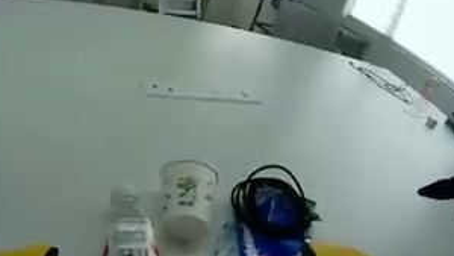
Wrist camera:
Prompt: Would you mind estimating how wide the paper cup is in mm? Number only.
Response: 56

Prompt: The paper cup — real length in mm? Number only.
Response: 98

